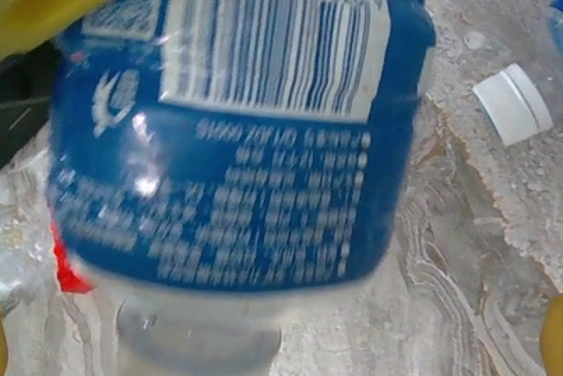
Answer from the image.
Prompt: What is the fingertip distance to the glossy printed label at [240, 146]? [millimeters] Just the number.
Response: 47

